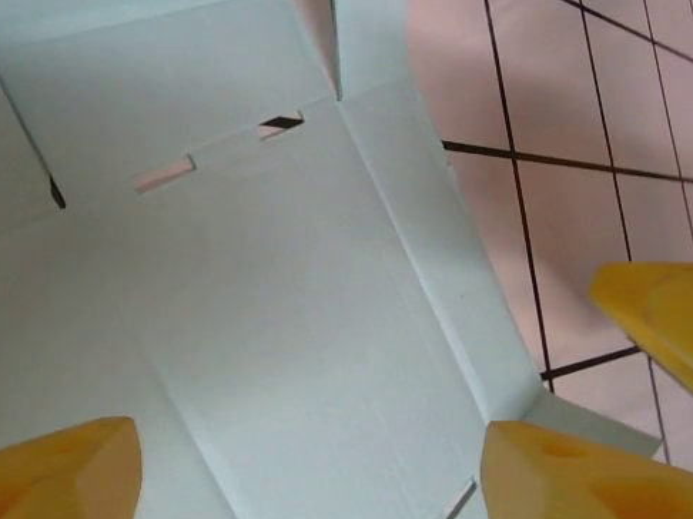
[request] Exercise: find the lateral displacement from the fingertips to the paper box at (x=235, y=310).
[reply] Something like 2.1 centimetres to the left.
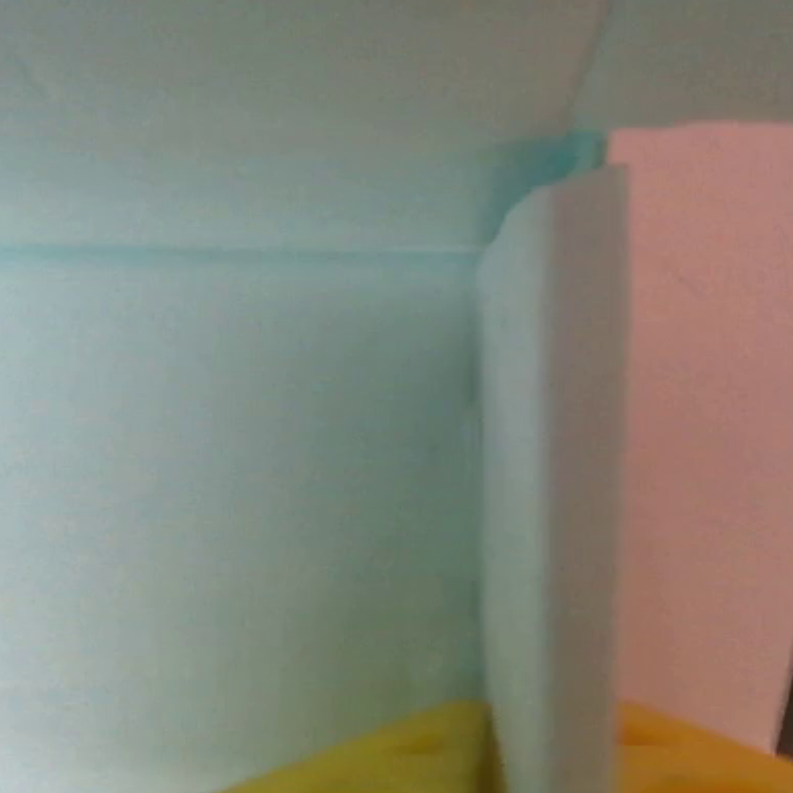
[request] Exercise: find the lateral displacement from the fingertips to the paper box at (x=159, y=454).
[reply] Something like 4.0 centimetres to the left.
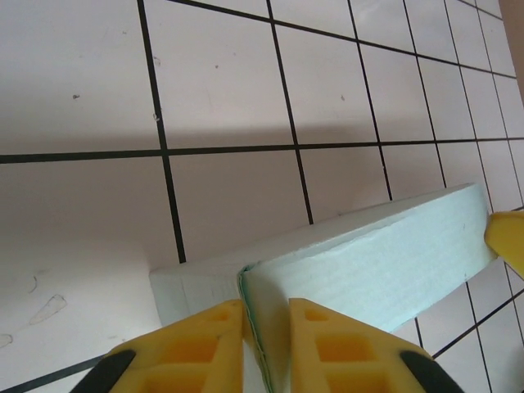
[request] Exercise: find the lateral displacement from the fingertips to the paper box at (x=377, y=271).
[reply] Something like 4.0 centimetres to the right.
